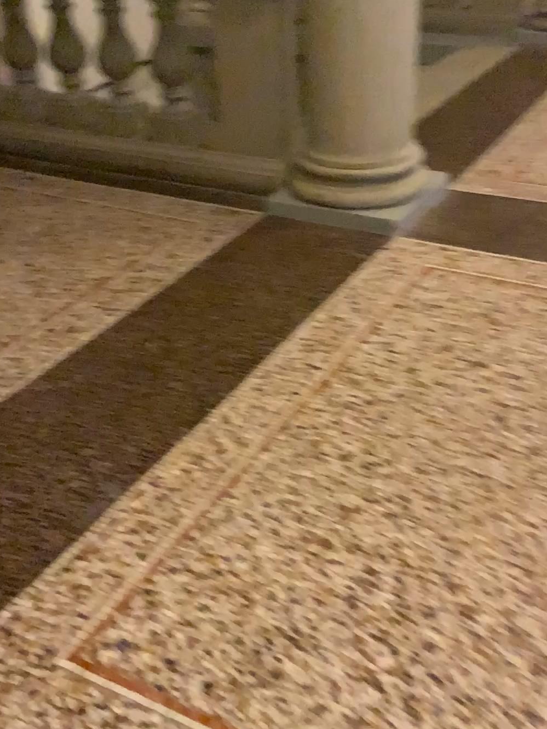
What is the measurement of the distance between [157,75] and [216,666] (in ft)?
8.84

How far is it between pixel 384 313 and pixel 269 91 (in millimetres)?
1157

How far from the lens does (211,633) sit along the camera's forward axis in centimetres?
160

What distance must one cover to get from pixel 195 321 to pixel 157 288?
0.28 metres

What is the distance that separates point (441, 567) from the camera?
1.71 meters

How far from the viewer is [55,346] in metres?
2.55

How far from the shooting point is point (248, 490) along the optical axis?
1944 millimetres

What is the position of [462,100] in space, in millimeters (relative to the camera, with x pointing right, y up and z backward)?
(1006, 1411, -4650)

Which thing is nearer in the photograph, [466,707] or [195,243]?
[466,707]

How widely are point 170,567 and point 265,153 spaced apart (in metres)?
2.09

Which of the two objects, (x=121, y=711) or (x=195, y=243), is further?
(x=195, y=243)

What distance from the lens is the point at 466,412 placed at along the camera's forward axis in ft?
7.09

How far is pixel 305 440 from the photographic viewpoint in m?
2.09

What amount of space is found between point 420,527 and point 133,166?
2.47m

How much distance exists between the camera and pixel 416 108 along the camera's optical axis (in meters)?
4.39

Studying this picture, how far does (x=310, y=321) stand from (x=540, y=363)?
2.20 feet

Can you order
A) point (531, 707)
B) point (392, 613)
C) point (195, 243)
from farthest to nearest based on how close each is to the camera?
point (195, 243), point (392, 613), point (531, 707)

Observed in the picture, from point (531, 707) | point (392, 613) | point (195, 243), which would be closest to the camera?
point (531, 707)

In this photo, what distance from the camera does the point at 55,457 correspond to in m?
2.09

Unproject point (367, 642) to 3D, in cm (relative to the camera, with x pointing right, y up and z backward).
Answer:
(17, -49, -156)

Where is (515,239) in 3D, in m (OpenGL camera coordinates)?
(0.85, 0.44, -3.05)

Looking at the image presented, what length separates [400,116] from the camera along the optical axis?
3005 millimetres
